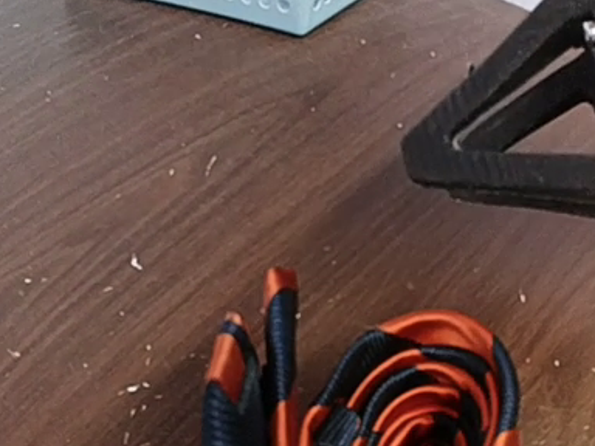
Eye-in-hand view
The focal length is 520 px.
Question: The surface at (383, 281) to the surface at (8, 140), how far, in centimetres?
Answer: approximately 22.2 cm

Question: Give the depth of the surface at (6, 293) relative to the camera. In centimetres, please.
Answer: approximately 19.6 cm

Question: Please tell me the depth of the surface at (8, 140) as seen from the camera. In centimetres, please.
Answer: approximately 26.7 cm

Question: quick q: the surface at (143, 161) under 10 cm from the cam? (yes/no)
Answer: no

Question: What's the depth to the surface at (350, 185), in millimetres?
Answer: approximately 239 mm

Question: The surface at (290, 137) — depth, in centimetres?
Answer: approximately 26.3 cm

